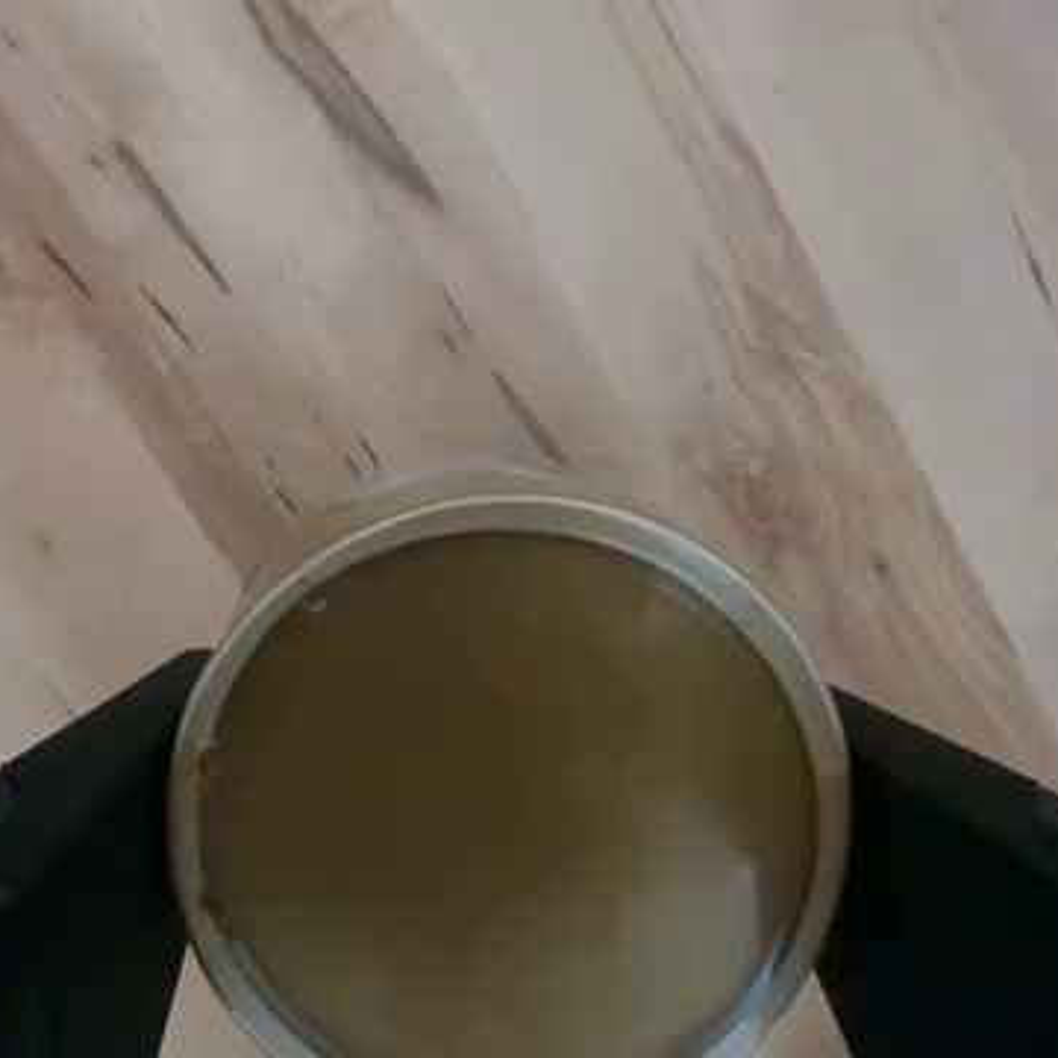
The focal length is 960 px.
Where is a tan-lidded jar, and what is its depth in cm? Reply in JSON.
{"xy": [512, 777], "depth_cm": 8.5}
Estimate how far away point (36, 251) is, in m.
0.19
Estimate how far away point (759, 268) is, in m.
0.19
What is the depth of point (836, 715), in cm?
8.4
